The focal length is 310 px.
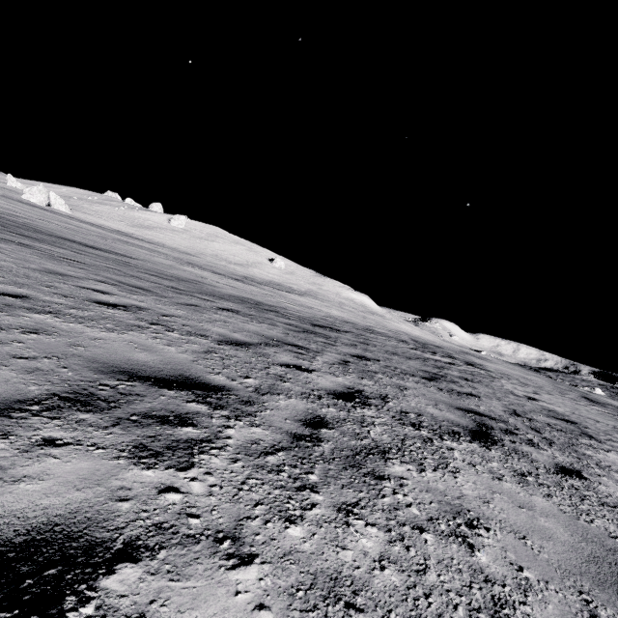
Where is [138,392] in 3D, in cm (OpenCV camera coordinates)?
(-139, 68, 252)

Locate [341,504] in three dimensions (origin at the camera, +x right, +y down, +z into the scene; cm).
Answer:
(20, 124, 195)

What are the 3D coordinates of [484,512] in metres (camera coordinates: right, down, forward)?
(1.39, 1.61, 2.45)

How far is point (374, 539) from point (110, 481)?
1438 mm

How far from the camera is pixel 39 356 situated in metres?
2.56

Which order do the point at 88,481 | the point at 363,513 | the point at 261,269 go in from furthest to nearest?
the point at 261,269
the point at 363,513
the point at 88,481

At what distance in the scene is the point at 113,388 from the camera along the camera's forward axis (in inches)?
96.3

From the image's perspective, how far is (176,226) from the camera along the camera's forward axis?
68.9 metres

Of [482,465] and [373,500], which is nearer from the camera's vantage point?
[373,500]

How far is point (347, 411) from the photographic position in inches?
148

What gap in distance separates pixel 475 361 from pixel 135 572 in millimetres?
34256

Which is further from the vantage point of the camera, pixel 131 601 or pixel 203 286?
pixel 203 286

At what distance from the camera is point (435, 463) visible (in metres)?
3.08

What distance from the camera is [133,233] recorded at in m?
50.0

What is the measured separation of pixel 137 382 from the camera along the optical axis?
2682 millimetres

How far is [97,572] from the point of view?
1.11 m

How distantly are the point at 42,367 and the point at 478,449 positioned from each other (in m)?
4.74

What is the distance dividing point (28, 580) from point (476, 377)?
15841 millimetres

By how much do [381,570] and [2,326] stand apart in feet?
12.0

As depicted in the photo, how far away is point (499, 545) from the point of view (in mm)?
2086

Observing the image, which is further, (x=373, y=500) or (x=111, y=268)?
(x=111, y=268)

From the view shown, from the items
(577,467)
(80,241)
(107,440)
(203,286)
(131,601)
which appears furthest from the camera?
(80,241)

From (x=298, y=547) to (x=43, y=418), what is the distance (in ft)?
5.37
